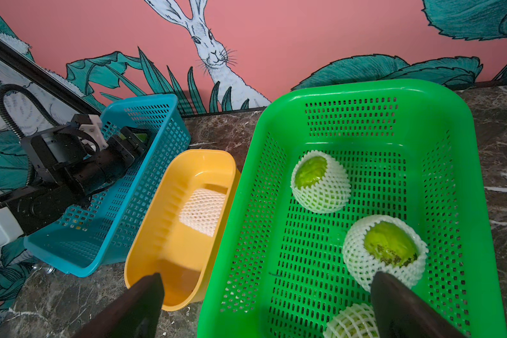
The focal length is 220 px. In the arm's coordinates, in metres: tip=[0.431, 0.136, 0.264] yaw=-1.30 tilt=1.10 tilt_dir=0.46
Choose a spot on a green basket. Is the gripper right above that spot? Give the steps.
Green basket: at (395, 129)
Going straight down, the gripper lands at: (328, 309)
Offset right in the image: about 0.139 m
Offset up in the image: about 0.215 m
Image right, in the arm's axes = (cos(yaw), sin(yaw)) = (cos(-1.30), sin(-1.30)) = (0.267, -0.964)
Image up, in the arm's axes = (-sin(yaw), cos(yaw)) = (0.964, 0.267)
Move = offset right * image right + offset up * image up = 0.139 * (0.267, -0.964) + 0.215 * (0.964, 0.267) = (0.244, -0.077) m
Goal = tip + move = (0.431, 0.136) + (0.244, -0.077) = (0.675, 0.059) m
Length of the move = sqrt(0.244^2 + (-0.077)^2) = 0.256 m
Lined up (within 0.02 m)? 0.256 >= 0.02, so no
